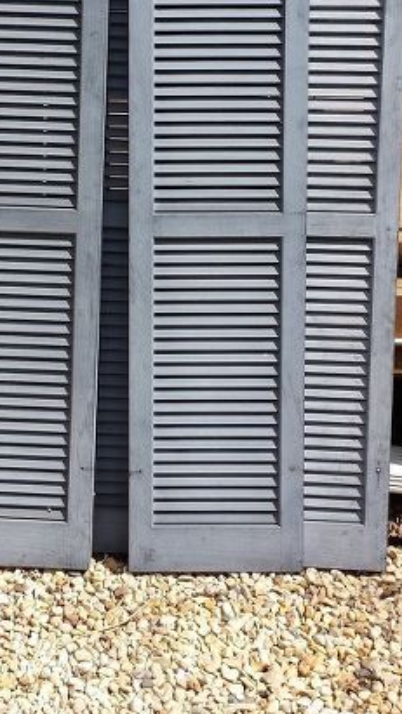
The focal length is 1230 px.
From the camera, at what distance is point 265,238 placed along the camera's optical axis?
8.77 ft

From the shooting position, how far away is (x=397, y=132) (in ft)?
8.77

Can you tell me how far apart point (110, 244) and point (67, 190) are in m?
0.16

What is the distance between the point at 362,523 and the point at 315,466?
0.56 feet

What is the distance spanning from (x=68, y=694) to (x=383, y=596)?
75 cm

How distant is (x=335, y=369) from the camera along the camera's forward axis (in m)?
2.80

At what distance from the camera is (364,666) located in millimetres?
2617

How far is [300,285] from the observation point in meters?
2.70

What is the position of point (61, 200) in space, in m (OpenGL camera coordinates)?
(-0.30, 0.34, -2.66)

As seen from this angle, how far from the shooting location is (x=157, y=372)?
2737 mm

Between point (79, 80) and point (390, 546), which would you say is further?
point (390, 546)

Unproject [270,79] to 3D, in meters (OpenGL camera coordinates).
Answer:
(0.15, 0.59, -2.59)

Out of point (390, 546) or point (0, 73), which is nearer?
point (0, 73)

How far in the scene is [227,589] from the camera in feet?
9.20

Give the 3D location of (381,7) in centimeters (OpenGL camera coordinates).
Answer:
(39, 75, -261)

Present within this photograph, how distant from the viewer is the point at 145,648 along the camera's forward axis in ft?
8.64

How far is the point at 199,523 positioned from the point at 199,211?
2.32ft

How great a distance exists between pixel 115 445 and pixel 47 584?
13.4 inches

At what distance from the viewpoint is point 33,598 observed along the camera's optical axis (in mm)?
2759

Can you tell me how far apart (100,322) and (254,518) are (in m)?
0.56
